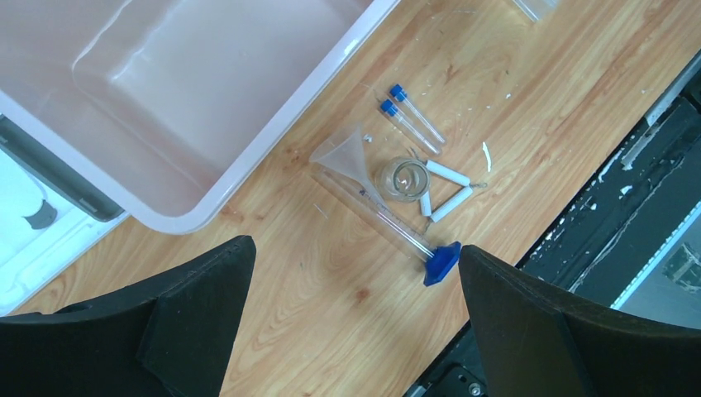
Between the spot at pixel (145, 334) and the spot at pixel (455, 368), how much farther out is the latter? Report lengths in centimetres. 33.6 cm
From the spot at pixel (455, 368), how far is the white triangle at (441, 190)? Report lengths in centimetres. 20.6 cm
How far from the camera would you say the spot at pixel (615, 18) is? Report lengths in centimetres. 40.2 cm
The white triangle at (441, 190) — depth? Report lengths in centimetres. 39.8 cm
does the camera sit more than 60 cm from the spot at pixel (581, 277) no
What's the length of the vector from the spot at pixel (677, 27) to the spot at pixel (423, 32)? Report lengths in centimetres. 30.0 cm
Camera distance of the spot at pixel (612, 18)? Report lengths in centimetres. 40.2 cm
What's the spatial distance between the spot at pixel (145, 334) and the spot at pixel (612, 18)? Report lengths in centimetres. 52.6 cm
